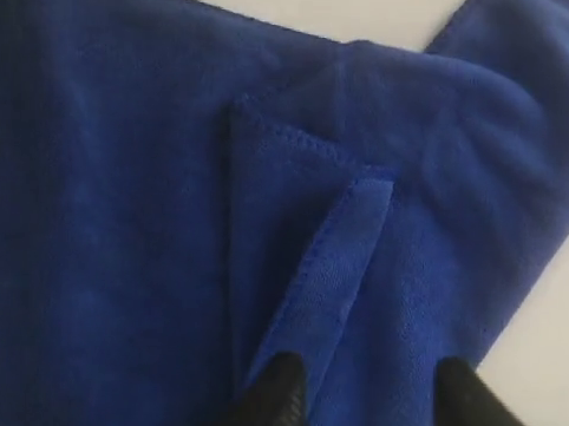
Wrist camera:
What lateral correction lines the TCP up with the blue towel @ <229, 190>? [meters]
About 0.055 meters to the left, I think.
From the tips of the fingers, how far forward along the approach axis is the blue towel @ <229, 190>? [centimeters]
Around 13.1 centimeters to go.
